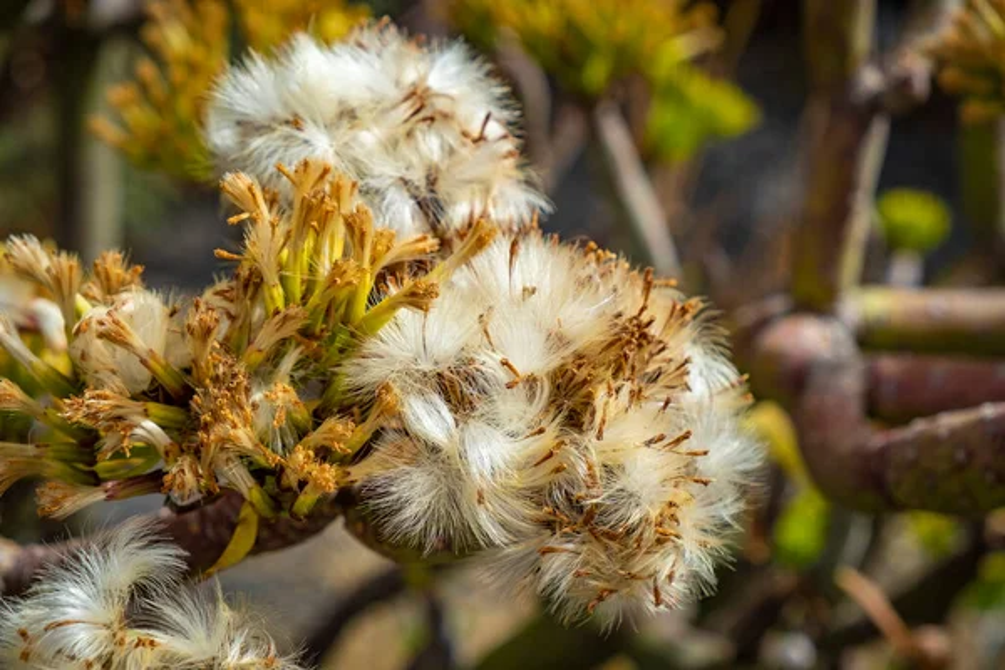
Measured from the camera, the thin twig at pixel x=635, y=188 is 38.7 centimetres away.
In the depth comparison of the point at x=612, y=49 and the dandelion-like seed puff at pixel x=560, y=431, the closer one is the dandelion-like seed puff at pixel x=560, y=431.
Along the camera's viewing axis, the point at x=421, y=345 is 23.1 centimetres out.
